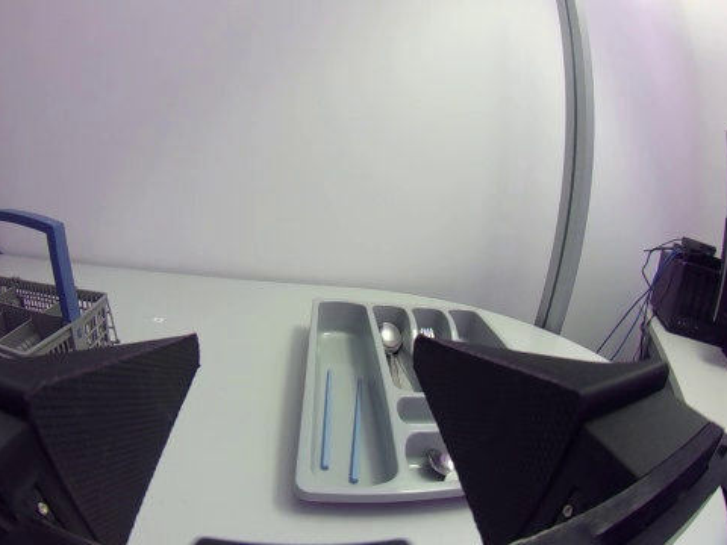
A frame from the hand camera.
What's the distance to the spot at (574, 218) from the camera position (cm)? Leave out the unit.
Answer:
62
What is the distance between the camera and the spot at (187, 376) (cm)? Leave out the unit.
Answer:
8
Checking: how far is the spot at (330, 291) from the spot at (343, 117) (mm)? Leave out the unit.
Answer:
398
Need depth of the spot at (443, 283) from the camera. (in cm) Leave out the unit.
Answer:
88
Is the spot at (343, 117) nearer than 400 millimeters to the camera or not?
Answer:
Nope
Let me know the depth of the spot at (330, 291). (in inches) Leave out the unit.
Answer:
31
